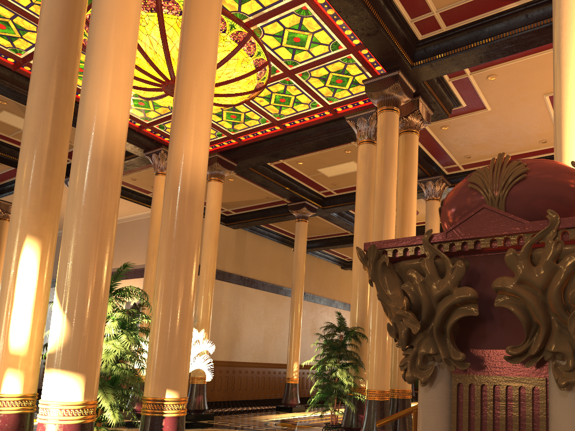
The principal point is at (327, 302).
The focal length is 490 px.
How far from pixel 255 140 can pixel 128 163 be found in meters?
3.30

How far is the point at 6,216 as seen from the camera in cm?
1501

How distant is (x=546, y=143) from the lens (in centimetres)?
1053

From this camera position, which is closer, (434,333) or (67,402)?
(434,333)

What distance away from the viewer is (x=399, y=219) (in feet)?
27.4

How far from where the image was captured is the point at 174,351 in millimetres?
4013

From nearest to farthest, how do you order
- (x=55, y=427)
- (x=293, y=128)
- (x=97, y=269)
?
(x=55, y=427) → (x=97, y=269) → (x=293, y=128)

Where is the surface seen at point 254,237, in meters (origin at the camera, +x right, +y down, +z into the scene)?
(-2.65, -2.38, 17.93)

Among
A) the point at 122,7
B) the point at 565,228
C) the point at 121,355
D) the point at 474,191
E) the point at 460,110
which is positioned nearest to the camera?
the point at 565,228

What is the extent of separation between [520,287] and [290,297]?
1895 cm

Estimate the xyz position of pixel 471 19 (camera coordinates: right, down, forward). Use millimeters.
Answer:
(2015, -4009, 6923)

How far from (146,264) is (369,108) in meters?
5.66

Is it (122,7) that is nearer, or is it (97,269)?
(97,269)

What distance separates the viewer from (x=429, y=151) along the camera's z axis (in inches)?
439

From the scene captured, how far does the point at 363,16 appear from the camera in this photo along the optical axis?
654 cm

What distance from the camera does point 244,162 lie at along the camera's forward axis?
11.4 m

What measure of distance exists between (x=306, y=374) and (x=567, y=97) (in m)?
18.4

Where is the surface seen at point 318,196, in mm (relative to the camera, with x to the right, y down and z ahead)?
(-271, -3070, 14169)

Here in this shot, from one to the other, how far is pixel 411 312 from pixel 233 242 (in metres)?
16.6

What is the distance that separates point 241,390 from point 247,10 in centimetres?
1259

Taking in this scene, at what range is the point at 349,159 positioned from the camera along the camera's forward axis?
38.4ft

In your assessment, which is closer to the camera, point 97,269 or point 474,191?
point 474,191

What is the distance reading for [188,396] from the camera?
34.4 ft
